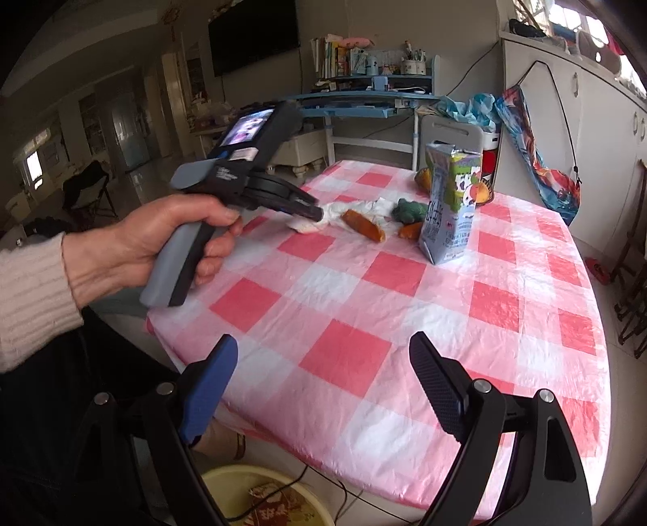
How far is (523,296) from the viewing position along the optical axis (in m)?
0.204

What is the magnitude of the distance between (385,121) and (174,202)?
155.0 centimetres

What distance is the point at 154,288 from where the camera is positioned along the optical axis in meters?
0.170

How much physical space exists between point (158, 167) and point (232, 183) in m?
4.085

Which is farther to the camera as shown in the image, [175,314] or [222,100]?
[222,100]

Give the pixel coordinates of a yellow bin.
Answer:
(259,497)

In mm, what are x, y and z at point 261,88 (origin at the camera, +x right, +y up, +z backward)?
(-549, 1638, -1732)

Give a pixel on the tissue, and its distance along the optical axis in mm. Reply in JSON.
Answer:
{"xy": [364, 206], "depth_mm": 340}

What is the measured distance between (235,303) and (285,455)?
1.458ft

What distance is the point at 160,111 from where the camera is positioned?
2955mm

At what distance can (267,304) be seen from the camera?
0.235m

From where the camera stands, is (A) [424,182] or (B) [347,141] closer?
(A) [424,182]

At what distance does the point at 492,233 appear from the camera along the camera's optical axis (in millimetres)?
291

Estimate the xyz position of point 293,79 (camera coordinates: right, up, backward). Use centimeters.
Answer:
(-22.9, 150.3, -152.0)

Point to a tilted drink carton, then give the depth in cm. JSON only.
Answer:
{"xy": [449, 202], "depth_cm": 20.7}

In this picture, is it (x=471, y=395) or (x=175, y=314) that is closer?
(x=471, y=395)

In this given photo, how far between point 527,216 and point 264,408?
0.473 metres

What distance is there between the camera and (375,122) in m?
1.368

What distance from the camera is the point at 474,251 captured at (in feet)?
0.880

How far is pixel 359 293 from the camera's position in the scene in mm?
237
